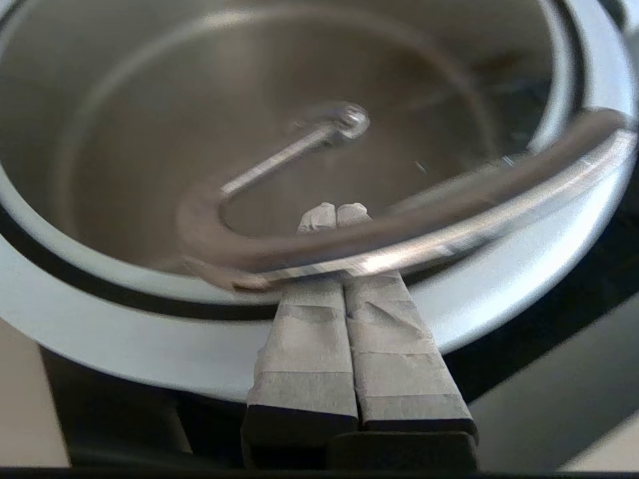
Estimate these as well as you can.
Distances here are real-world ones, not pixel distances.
The point at (219, 72) and the point at (632, 341): distance?
Answer:
Straight line: 13.8 inches.
The point at (123, 150) and the point at (444, 289): distance?
Answer:
Straight line: 10.4 inches.
The point at (431, 20) and the point at (44, 177): distance?
Answer:
Straight line: 11.2 inches.
I'd like the distance from the camera to the point at (148, 70).
Answer:
It's 13.4 inches away.
depth from camera for the point at (632, 341)
Answer:
Somewhere near 10.7 inches.
Tell me the distance between the camera and the point at (219, 72).
Answer:
13.9 inches.
